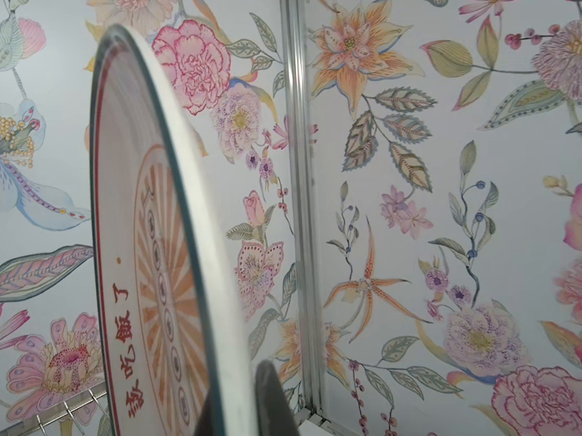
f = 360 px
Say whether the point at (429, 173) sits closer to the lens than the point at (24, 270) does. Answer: No.
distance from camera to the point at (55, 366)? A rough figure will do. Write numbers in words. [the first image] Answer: Forty-six centimetres.
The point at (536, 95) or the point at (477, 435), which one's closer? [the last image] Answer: The point at (536, 95).
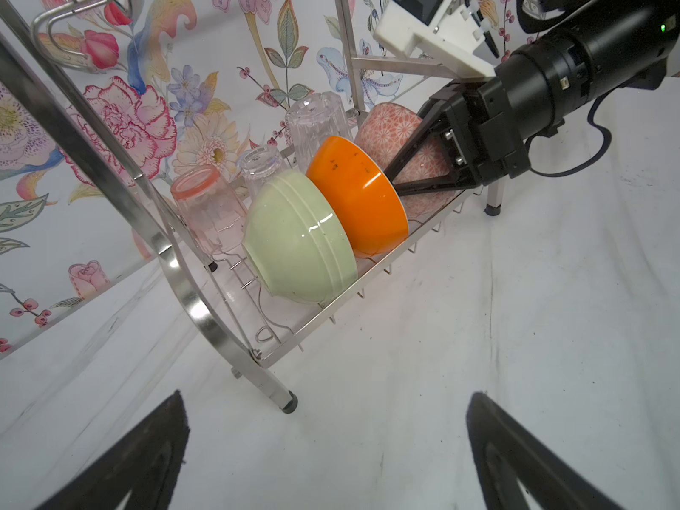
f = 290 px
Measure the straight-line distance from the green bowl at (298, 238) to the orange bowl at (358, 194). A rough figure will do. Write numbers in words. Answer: Six centimetres.
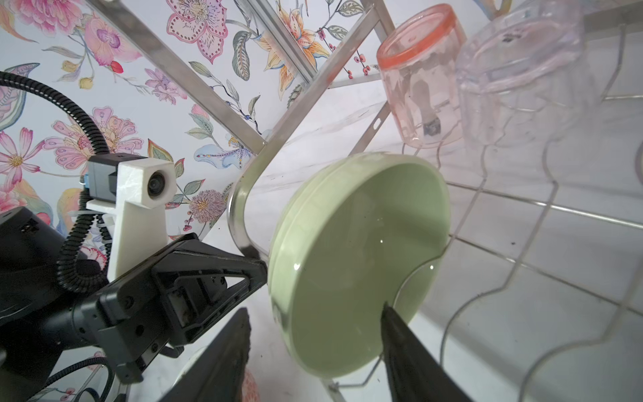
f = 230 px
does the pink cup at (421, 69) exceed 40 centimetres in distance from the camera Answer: No.
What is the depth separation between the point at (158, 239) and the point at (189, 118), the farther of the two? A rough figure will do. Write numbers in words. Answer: Thirty-six centimetres.
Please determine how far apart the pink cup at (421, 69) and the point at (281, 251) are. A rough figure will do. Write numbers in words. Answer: Fifteen centimetres.
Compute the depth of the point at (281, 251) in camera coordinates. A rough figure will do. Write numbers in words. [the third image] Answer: Ten centimetres.
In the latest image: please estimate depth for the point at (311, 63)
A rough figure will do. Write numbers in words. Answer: Sixty-two centimetres.
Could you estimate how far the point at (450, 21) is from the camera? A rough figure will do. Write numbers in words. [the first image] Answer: Fifty-eight centimetres.
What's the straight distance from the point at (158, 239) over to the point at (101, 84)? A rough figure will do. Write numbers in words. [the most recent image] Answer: Forty-seven centimetres.
